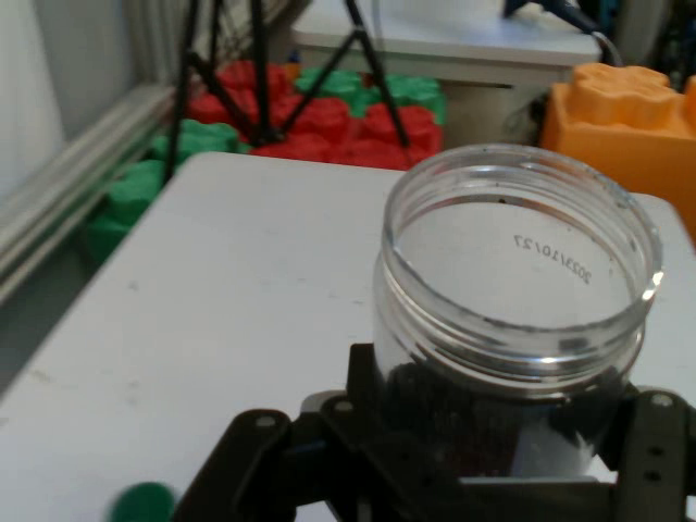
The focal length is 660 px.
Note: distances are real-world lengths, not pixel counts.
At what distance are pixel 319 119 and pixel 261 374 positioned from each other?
645mm

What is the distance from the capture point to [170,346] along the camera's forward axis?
56.8cm

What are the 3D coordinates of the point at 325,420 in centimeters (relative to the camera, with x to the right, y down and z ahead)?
(-0.4, 3.2, 13.2)

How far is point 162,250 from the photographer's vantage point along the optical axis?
688 mm

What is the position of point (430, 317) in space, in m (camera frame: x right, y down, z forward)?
(0.017, 0.011, 0.135)

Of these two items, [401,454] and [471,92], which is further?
[471,92]

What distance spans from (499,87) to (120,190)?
1.953m

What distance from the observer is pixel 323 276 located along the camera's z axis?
2.159 feet

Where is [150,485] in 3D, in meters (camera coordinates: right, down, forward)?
(-0.099, 0.112, 0.331)

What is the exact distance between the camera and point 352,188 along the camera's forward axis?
81.0cm

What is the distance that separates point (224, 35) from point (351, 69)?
27.1cm

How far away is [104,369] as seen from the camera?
54.3 cm

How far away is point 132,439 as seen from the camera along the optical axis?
0.485m

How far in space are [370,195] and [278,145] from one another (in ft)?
0.893

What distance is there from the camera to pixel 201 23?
112.8 centimetres

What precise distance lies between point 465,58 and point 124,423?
1.051 m

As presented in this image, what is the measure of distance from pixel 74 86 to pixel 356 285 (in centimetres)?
56.4

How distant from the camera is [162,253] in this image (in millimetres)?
683

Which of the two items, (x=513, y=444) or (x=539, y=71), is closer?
(x=513, y=444)

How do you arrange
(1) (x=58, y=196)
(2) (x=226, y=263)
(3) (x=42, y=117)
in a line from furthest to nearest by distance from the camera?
(3) (x=42, y=117) → (1) (x=58, y=196) → (2) (x=226, y=263)

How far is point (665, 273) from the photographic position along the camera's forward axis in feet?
2.230

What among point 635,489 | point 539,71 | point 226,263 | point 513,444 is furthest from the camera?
point 539,71
